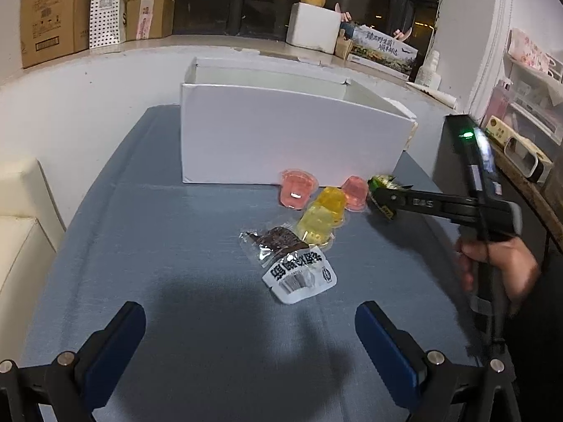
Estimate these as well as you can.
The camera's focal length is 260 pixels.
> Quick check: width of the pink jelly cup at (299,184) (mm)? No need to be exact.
37 mm
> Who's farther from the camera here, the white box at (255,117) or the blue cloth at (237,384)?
the white box
